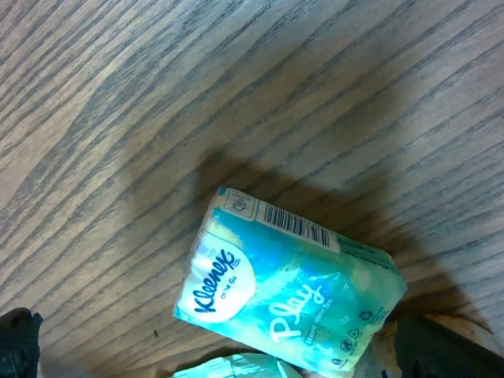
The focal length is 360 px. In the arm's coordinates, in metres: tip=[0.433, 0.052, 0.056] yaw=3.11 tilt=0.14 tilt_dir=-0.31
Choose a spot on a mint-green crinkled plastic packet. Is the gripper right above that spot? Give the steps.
Mint-green crinkled plastic packet: pixel (291, 289)
Where the gripper would land: (238, 259)
Gap right in the picture ≈ 0.018 m
Gap up in the picture ≈ -0.010 m
Picture right, in the arm's axes = (cos(yaw), sin(yaw)) = (cos(3.11), sin(3.11)) = (-1.000, 0.032)
Picture up, in the arm's axes = (-sin(yaw), cos(yaw)) = (-0.032, -1.000)
Move = gap right · picture right + gap up · picture up = 0.018 · (-1.000, 0.032) + (-0.010) · (-0.032, -1.000) = (-0.018, 0.011) m
Target = tip + move = (0.433, 0.052) + (-0.018, 0.011) = (0.415, 0.063) m
Distance to move = √((-0.018)² + 0.011²) = 0.021 m
Lined up (within 0.02 m)? 0.021 ≥ 0.02, so no
